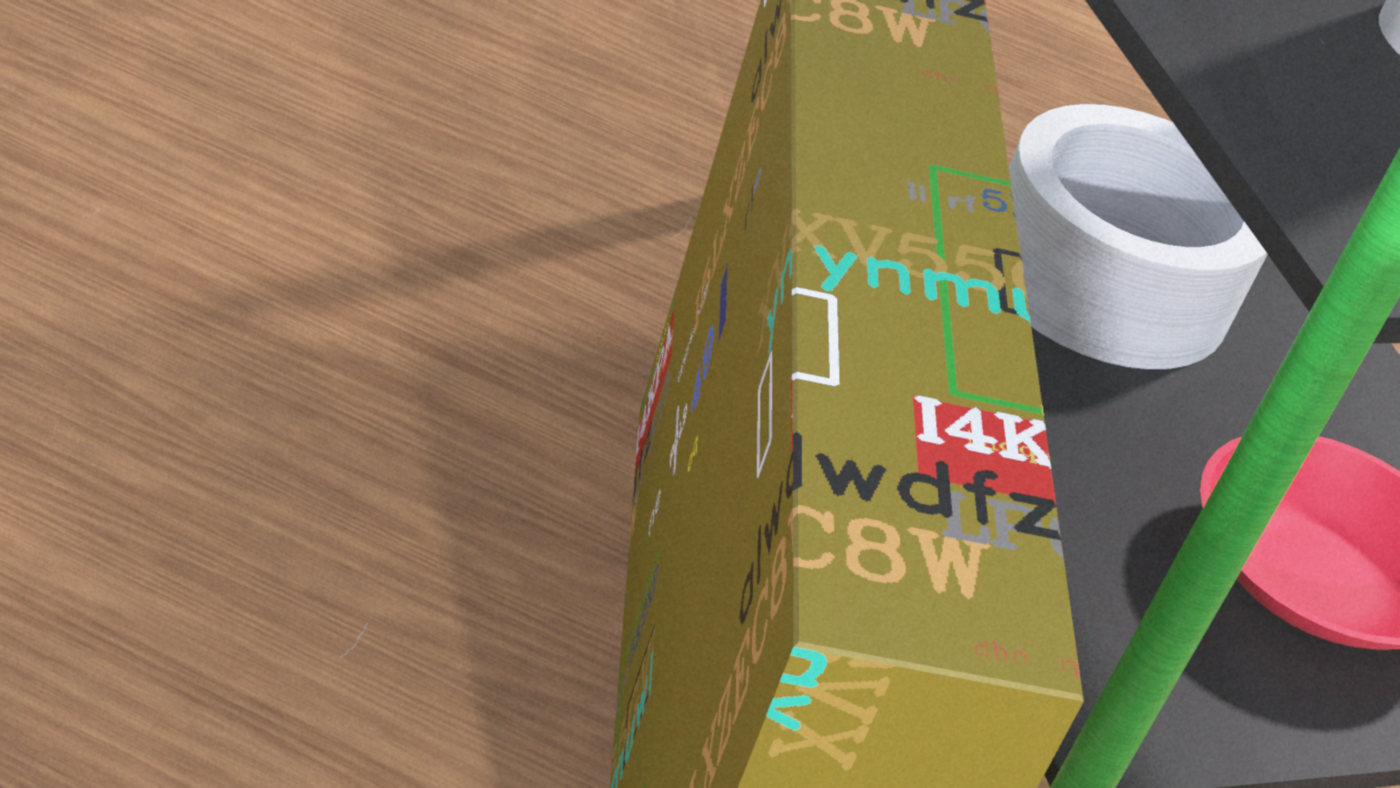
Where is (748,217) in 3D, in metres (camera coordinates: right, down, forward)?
(0.013, -0.046, 0.552)

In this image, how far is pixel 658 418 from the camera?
0.663 metres

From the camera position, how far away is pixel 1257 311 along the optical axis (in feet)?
2.756

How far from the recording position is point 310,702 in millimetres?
598

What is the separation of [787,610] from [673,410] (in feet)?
0.781

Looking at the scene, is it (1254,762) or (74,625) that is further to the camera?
(1254,762)

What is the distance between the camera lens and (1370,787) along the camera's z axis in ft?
2.195

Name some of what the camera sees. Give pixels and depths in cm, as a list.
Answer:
- bowl [1329, 547]: 73.4 cm

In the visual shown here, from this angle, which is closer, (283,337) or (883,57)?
(883,57)

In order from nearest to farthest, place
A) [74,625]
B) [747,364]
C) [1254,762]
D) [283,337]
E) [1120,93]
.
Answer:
[747,364] → [74,625] → [1254,762] → [283,337] → [1120,93]

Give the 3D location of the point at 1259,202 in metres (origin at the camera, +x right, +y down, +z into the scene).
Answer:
(0.141, -0.048, 0.537)

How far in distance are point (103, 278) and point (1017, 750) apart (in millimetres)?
417

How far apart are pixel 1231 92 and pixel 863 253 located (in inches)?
6.05

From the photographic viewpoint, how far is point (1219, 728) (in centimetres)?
66.1

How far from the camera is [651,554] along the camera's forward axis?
612 mm

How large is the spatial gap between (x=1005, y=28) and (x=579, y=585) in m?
0.437

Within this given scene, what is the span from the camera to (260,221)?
2.463ft

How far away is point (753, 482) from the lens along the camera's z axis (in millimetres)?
461
